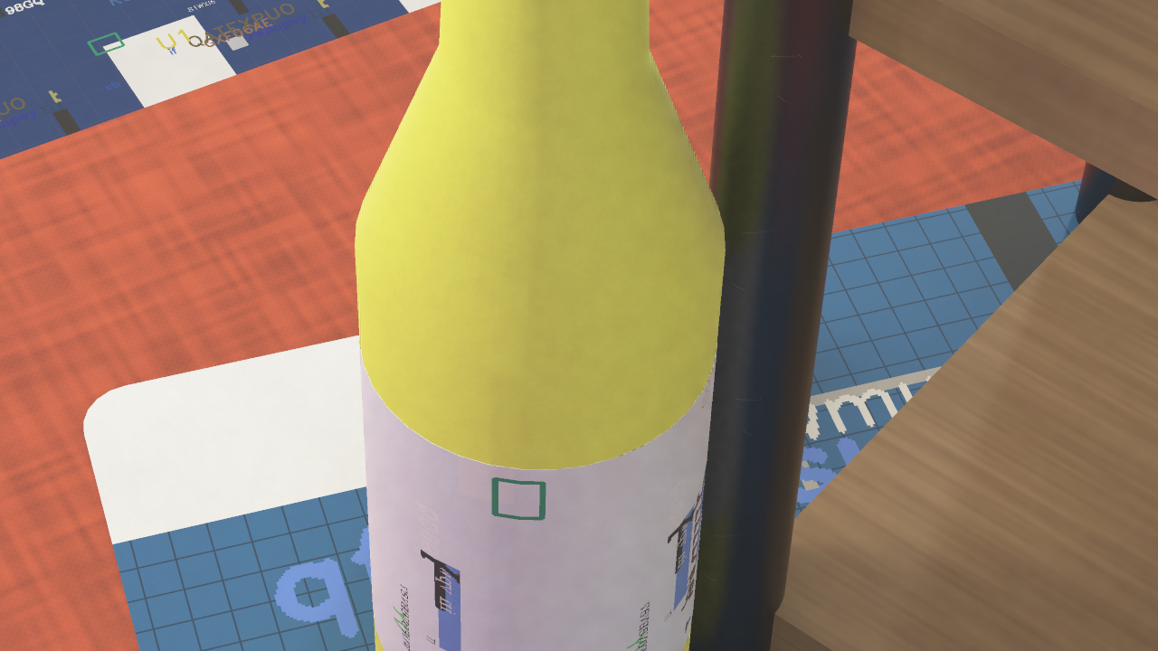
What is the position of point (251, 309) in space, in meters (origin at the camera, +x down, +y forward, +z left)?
(-0.004, 0.625, 0.074)

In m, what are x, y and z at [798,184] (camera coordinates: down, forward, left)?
(-0.023, 0.458, -0.036)

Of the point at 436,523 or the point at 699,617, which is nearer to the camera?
the point at 436,523

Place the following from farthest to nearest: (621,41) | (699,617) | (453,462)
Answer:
1. (699,617)
2. (453,462)
3. (621,41)

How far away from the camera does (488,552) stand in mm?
465

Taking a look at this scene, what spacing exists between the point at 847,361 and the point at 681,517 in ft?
0.487

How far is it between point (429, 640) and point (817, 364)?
6.12 inches

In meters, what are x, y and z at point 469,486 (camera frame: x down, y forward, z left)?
(0.026, 0.454, 0.018)

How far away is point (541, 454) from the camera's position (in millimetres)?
445

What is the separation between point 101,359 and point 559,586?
0.589 feet

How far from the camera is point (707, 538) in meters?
0.531

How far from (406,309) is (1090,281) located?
0.229 metres

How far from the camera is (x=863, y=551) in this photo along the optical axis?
0.563 meters

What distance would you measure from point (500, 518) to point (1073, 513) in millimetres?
161

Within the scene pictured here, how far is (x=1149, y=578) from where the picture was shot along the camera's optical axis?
0.560 m

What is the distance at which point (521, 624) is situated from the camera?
47.9 centimetres

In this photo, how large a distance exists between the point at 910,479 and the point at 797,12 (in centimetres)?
17.1

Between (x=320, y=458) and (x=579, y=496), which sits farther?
(x=320, y=458)

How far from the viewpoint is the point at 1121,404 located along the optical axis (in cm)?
59.1

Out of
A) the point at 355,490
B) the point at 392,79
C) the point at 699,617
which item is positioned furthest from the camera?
the point at 392,79

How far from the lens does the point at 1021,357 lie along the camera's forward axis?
1.968 feet

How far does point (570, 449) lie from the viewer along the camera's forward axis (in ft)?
1.459

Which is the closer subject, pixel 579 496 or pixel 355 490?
pixel 579 496
